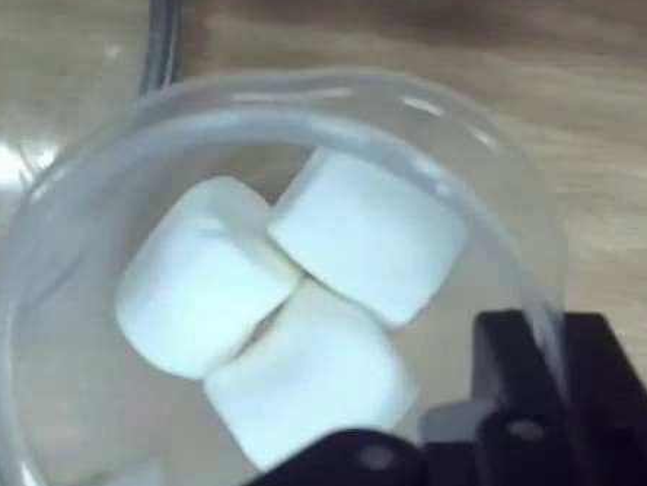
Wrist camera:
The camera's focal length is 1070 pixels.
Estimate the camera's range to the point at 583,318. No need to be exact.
About 16 cm.

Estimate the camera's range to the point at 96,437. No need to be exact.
About 20 cm.

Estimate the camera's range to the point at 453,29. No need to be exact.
About 22 cm.

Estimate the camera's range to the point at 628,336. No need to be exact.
About 24 cm.

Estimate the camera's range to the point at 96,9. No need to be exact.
About 21 cm.

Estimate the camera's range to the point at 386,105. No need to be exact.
About 20 cm.

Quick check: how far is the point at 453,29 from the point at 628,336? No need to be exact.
About 8 cm.

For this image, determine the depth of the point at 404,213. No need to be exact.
About 18 cm.

